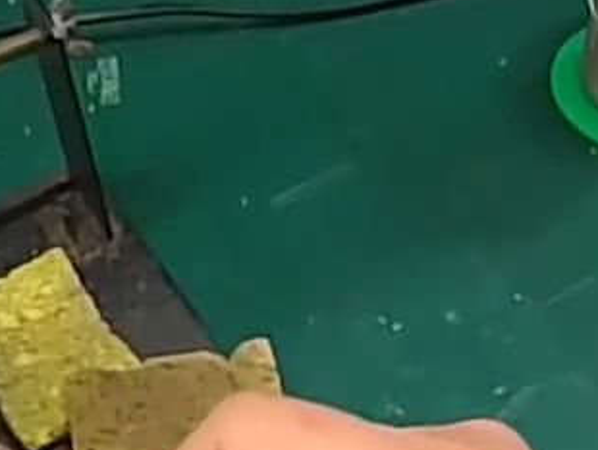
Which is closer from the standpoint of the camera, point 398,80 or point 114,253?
point 114,253

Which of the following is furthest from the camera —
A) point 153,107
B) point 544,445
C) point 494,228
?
point 153,107

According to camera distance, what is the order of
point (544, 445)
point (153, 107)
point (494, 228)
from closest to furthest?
point (544, 445) → point (494, 228) → point (153, 107)

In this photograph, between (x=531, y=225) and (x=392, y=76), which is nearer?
(x=531, y=225)

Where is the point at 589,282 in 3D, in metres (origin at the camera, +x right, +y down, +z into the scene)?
(0.085, 0.017, 0.355)

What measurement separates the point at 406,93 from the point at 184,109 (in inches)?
2.98

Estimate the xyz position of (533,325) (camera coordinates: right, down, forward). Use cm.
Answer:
(6.7, 2.9, 34.7)

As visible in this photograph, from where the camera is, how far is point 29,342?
0.33 metres

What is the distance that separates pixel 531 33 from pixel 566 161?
60 mm

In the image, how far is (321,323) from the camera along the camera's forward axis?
1.148ft

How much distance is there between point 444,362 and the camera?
34.1 centimetres

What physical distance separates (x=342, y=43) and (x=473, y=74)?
0.154ft

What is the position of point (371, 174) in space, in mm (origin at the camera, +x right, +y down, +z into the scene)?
(23, -16, 385)

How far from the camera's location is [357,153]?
390mm

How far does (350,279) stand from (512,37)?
11.7 cm

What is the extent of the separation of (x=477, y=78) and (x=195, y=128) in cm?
9.7

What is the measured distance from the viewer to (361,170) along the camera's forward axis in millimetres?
386

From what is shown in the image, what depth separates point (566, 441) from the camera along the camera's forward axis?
0.33 meters

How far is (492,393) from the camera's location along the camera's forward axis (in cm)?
33.5

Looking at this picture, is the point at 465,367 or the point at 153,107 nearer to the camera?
the point at 465,367

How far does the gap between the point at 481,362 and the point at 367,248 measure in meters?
0.05

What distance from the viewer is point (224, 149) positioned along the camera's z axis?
394mm

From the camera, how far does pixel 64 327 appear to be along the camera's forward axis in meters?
0.33
